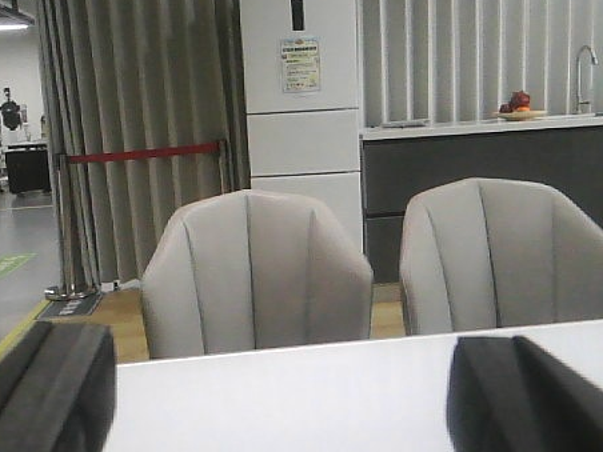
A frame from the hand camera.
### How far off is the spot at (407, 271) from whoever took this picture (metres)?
1.342 m.

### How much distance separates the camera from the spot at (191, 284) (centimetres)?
136.8 cm.

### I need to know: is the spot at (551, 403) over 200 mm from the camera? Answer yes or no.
No.

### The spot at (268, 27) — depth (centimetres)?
320.4 cm.

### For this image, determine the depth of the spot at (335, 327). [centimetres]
137.2 cm.

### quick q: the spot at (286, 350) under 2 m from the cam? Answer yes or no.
Yes.

